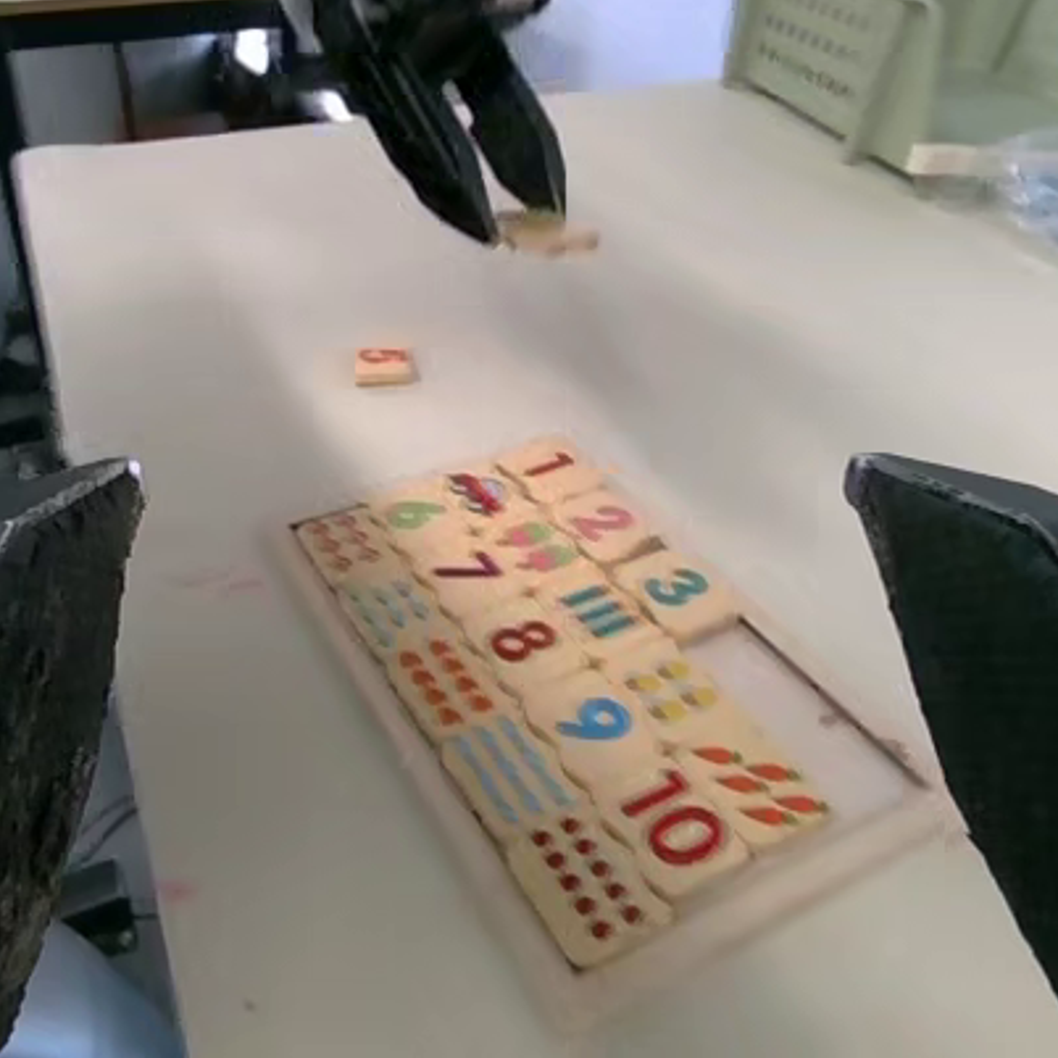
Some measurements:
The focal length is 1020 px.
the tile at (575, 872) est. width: 3 cm
